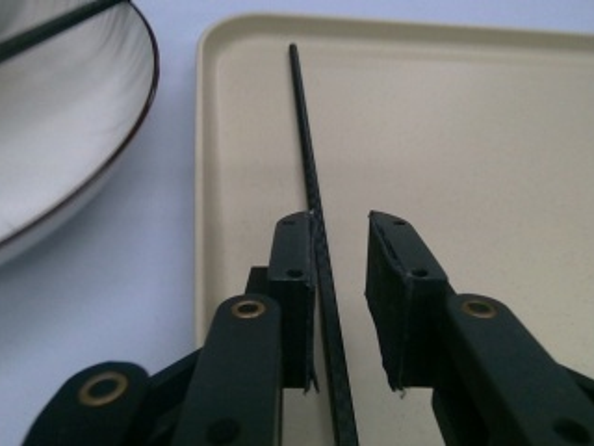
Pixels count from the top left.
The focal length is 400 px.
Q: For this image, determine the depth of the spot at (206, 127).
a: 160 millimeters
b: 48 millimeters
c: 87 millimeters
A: a
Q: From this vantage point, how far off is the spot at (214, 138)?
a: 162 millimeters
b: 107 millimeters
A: a
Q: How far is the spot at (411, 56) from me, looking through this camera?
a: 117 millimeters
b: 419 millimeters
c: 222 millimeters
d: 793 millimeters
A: c
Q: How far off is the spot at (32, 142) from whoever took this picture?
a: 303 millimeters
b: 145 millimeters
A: b
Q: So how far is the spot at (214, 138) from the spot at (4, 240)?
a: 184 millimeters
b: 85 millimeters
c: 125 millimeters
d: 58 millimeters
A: b
